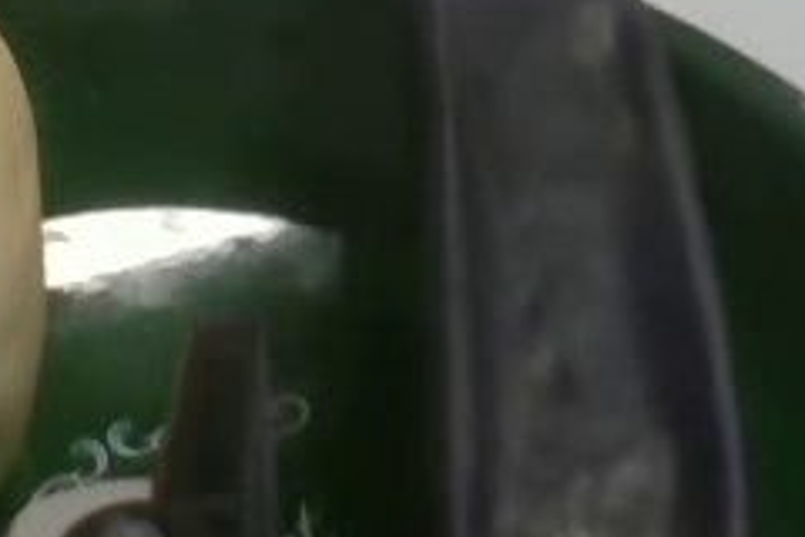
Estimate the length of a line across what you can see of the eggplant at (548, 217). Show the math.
Real span ≈ 3.3 cm
Endpoints: (435, 231), (698, 200)
Apparent span = √((698 − 435)² + (231 − 200)²) = 265 px
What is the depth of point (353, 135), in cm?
31.0
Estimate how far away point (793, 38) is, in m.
0.36
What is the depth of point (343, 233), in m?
0.30
